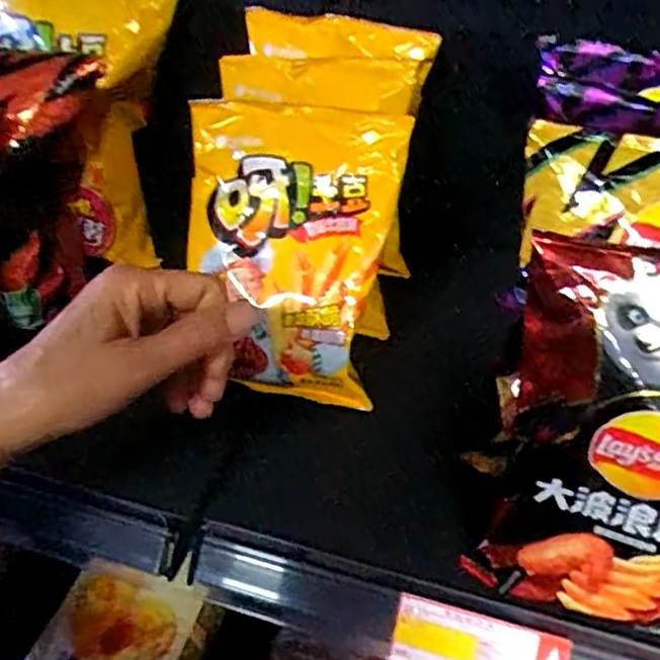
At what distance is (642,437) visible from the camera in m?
0.295

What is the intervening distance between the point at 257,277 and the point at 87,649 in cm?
41.5

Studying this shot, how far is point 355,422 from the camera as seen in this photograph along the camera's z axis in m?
0.545

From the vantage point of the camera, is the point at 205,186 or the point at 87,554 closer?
the point at 87,554

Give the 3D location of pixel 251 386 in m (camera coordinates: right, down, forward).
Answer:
(-0.059, 0.042, 0.499)

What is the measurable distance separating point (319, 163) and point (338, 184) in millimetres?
20

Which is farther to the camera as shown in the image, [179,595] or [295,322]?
[179,595]

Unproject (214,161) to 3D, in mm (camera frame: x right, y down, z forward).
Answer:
(-85, -123, 485)

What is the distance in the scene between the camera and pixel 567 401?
0.309 m

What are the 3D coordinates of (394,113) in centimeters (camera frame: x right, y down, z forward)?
(4.7, -15.8, 48.4)

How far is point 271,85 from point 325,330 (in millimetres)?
211

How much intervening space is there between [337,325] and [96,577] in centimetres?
39.1

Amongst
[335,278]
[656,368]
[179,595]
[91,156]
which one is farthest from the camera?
[179,595]

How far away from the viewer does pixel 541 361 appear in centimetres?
31.3

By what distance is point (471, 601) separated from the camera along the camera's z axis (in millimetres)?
381

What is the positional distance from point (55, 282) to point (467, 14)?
0.369 metres

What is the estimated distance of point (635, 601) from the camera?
0.336 m

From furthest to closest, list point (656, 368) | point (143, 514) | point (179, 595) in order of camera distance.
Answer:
point (179, 595) → point (143, 514) → point (656, 368)

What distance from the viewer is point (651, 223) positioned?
34.0 cm

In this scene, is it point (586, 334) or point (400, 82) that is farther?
point (400, 82)

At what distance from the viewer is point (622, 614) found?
342 millimetres

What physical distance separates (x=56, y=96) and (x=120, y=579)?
453 mm

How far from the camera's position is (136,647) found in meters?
0.615
